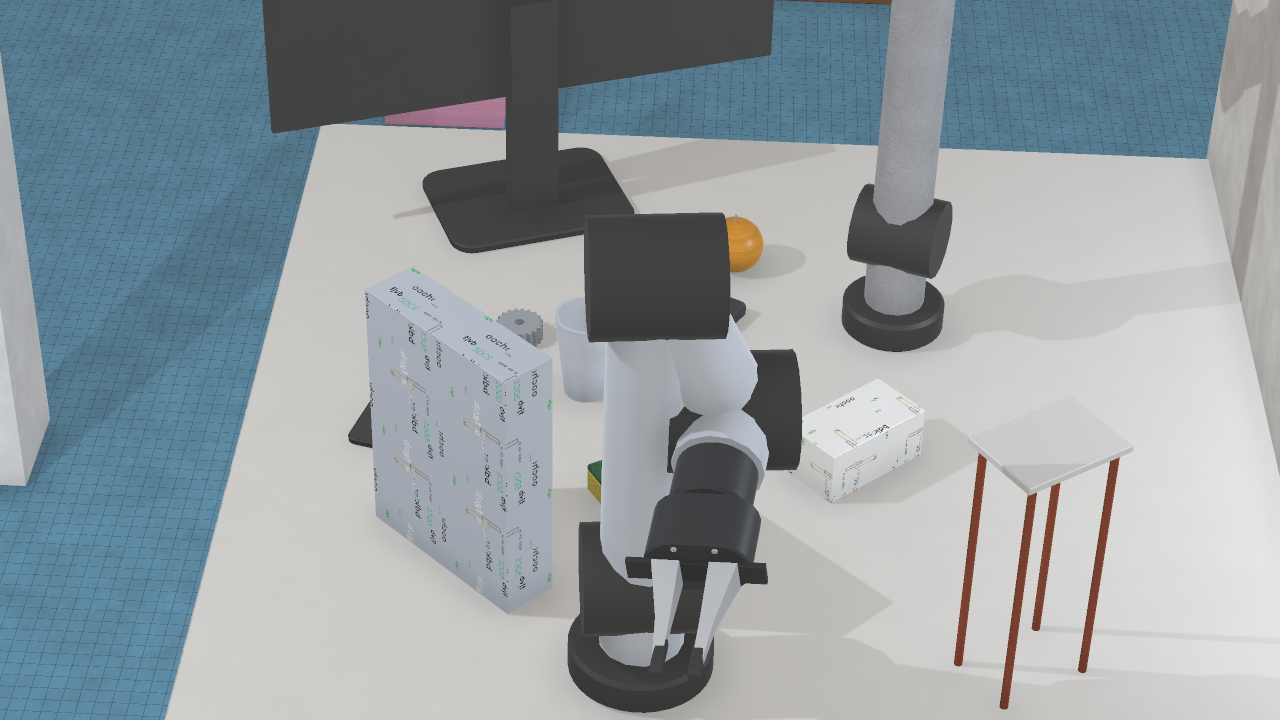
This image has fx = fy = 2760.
The z-distance from the camera to the cup at <579, 353> is 2.87 m.
From where the picture was taken, the gear at <523, 324> is about 2.99 m away.
From where the picture was taken, the spot at pixel <616, 87> is about 5.10 m away.
The nearer to the camera, of the box at <461, 437> and the monitor at <488, 61>, is the box.
Along the camera's viewing axis, the spot at pixel <756, 345> is 3.01 m out.
The straight-line distance between the box at <461, 437> and the cup at <579, 353> is 0.32 m.
From the viewpoint of this photo, the spot at pixel <564, 330> is 2.86 m away.
Along the camera's viewing axis, the spot at pixel <884, 238> is 2.93 m out.
